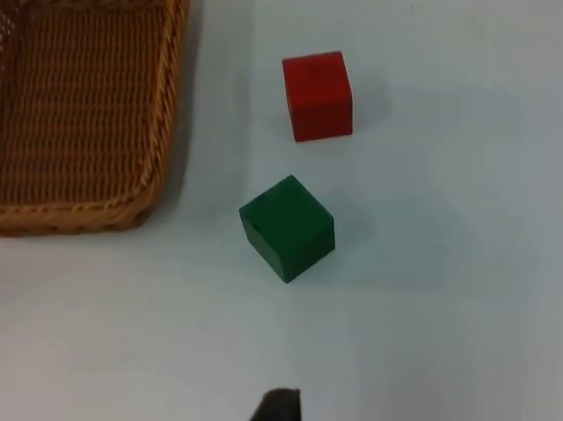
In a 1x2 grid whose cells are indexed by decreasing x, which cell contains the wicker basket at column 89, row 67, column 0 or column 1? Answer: column 1
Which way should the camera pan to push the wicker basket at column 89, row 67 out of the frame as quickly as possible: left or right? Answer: right
